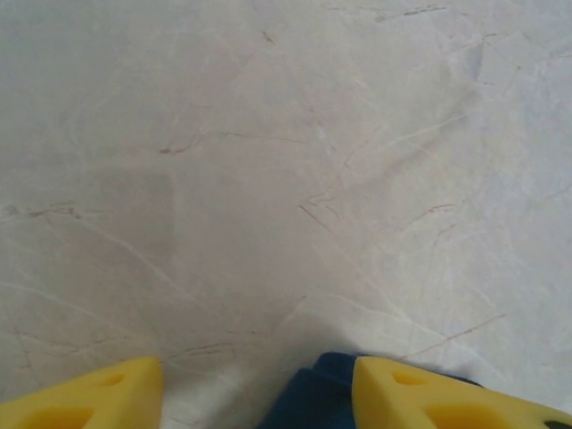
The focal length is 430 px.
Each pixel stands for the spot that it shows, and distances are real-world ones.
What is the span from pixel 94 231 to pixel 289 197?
44 mm

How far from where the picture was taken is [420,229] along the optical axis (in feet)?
0.383

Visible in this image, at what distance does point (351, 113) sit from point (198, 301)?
0.193 feet

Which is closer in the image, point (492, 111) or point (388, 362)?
point (388, 362)

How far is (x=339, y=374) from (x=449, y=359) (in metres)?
0.035

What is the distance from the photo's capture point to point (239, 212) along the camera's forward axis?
98 millimetres

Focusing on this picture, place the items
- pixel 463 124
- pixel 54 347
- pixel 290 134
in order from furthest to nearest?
pixel 463 124
pixel 290 134
pixel 54 347

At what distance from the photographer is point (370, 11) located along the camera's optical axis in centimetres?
11.1

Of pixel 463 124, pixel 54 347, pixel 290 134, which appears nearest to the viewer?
pixel 54 347

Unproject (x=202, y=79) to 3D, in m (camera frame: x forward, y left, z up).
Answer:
(0.095, 0.018, 0.030)

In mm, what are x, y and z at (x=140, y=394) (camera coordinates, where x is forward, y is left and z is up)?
(76, 26, -33)

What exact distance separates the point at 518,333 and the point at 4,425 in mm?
130

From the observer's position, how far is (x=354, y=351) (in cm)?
10.9

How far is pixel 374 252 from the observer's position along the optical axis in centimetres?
11.1

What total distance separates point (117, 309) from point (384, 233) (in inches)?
2.63

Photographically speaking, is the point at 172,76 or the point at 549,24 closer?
the point at 172,76

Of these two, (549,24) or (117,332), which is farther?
(549,24)

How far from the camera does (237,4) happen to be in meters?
0.098

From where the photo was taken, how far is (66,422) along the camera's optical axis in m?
0.069

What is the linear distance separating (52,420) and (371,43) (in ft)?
0.353

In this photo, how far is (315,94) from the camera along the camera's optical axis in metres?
0.105

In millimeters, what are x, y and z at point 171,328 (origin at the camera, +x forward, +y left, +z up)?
(91, 25, -25)

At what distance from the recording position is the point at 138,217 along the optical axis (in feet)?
0.292
